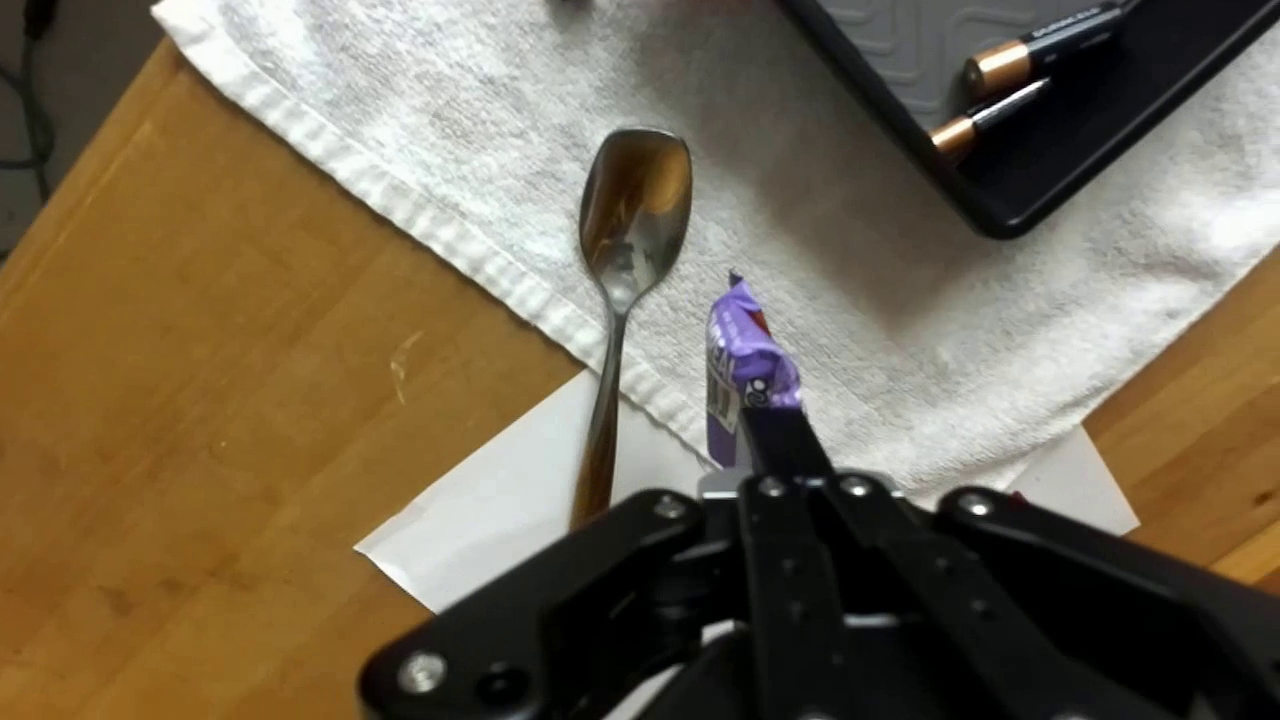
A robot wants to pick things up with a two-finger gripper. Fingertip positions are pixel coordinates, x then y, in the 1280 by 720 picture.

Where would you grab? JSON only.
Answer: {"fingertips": [[540, 225], [723, 240]]}

